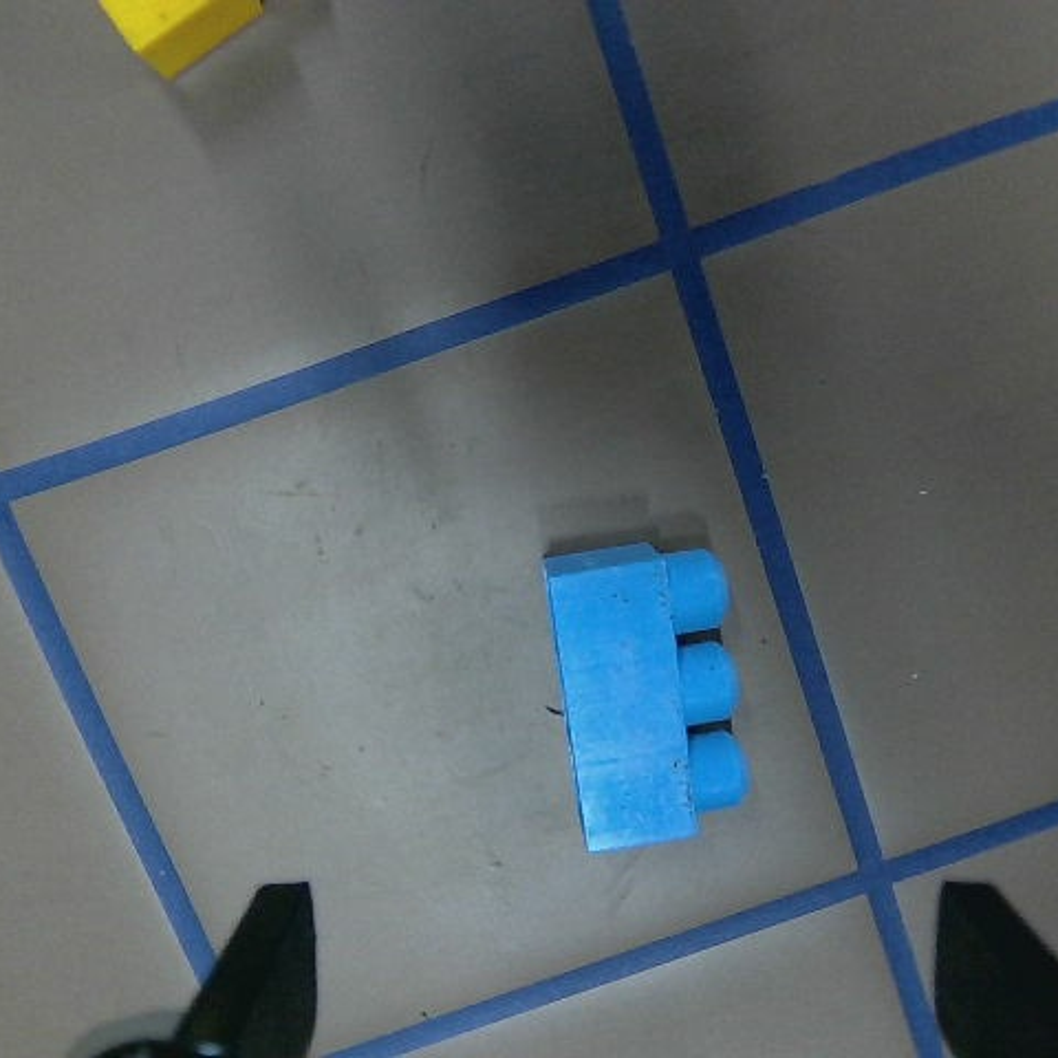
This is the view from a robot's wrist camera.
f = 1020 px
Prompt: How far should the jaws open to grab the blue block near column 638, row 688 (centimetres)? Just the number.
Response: 5.6

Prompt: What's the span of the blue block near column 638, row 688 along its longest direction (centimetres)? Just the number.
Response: 9.6

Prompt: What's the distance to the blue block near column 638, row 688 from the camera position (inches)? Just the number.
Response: 12.7

